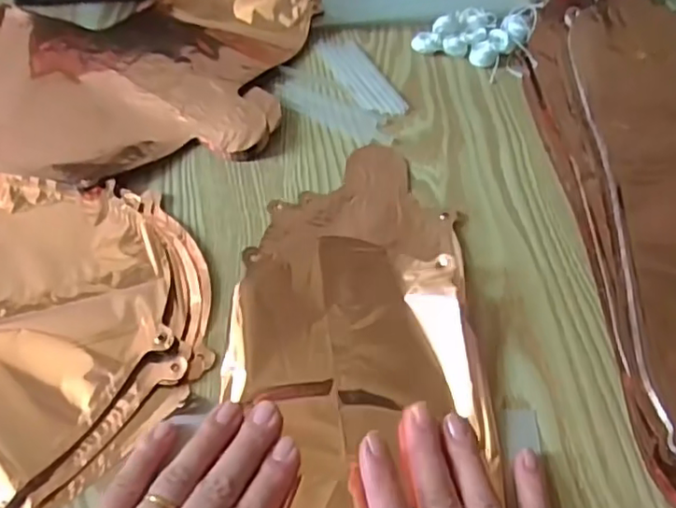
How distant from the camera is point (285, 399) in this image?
32.3 centimetres

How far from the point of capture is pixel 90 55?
45.7 cm

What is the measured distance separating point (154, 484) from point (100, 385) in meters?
0.065

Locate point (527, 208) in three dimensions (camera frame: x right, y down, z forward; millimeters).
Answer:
(126, -30, 406)

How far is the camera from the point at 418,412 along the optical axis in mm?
311

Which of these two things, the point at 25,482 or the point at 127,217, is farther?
the point at 127,217

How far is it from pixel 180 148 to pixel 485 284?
22.1 centimetres

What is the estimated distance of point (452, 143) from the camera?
434mm

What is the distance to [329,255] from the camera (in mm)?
361

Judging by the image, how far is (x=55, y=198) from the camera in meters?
0.379

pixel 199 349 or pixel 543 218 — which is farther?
pixel 543 218

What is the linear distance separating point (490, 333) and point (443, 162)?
0.132m

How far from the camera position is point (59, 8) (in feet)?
1.613

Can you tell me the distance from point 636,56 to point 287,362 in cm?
36.4

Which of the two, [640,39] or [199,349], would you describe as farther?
[640,39]

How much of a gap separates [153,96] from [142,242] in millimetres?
123

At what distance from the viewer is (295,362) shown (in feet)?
1.089

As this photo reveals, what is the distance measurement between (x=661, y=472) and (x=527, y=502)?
8.0 centimetres

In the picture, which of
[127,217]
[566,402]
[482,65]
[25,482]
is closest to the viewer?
[25,482]

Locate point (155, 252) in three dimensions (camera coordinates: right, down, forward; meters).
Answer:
(-0.109, -0.001, 0.363)

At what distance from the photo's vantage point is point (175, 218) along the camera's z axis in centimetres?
38.5

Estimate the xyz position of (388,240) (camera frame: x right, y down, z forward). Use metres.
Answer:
(0.032, -0.009, 0.383)

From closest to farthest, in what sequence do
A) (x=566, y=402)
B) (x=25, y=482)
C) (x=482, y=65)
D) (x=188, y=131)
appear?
(x=25, y=482)
(x=566, y=402)
(x=188, y=131)
(x=482, y=65)
